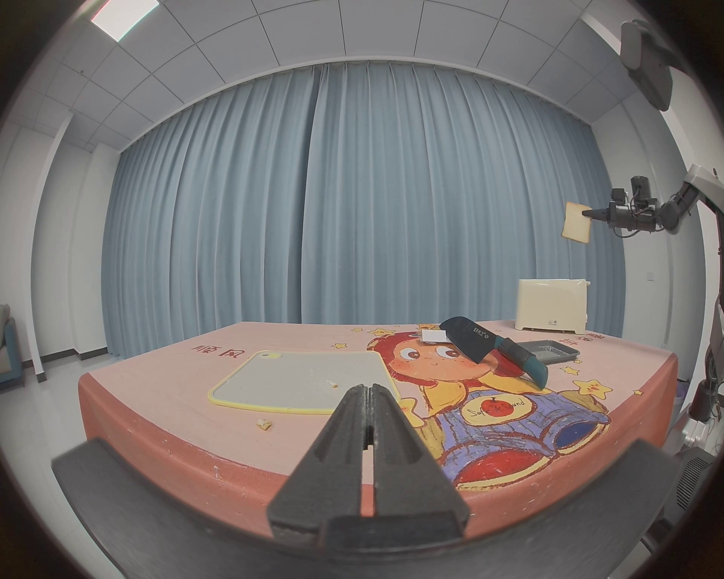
The z-distance from the camera to the surface at (238, 247) is 117.4 centimeters.
Measured in 3D, the distance from the surface at (501, 131) to the surface at (348, 188) is 135.4 centimeters.
The camera's distance to the surface at (501, 131) comes out to 109.3 centimeters.
Relative to the camera, the surface at (251, 146) sits at a depth of 113.4 centimeters.
The surface at (348, 188) appears at a camera distance of 115.2 centimeters.
